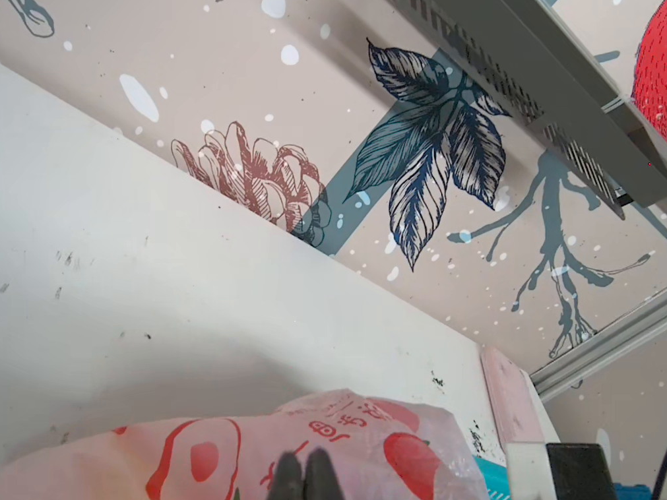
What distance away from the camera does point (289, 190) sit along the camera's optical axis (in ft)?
2.17

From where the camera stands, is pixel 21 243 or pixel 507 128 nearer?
pixel 21 243

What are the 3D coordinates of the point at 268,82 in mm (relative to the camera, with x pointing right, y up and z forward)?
(-85, 203, 558)

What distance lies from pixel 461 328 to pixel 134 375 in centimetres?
66.8

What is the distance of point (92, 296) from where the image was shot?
39.1 centimetres

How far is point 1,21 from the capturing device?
466 mm

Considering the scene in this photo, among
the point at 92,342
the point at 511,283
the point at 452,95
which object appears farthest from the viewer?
the point at 511,283

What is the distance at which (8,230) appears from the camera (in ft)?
1.22

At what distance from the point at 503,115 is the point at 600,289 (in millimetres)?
418

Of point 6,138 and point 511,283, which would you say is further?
point 511,283

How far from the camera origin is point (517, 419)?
74.2 centimetres

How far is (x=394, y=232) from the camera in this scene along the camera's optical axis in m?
0.74

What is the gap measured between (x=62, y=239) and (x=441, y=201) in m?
0.53

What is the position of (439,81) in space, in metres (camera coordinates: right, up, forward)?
(0.139, 0.211, 0.592)

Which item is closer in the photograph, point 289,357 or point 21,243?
point 21,243

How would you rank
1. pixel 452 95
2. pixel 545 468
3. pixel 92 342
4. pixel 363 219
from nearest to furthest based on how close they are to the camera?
pixel 545 468 < pixel 92 342 < pixel 452 95 < pixel 363 219

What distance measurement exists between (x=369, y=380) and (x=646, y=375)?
590 millimetres

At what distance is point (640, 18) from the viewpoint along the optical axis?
1.865ft

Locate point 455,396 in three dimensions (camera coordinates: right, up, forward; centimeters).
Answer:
(18.5, -20.9, 71.9)

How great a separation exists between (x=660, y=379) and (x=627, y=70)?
531mm

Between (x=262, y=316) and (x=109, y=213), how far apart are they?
0.670 ft

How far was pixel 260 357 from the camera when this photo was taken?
1.607 feet

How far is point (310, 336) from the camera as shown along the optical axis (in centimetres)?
56.8
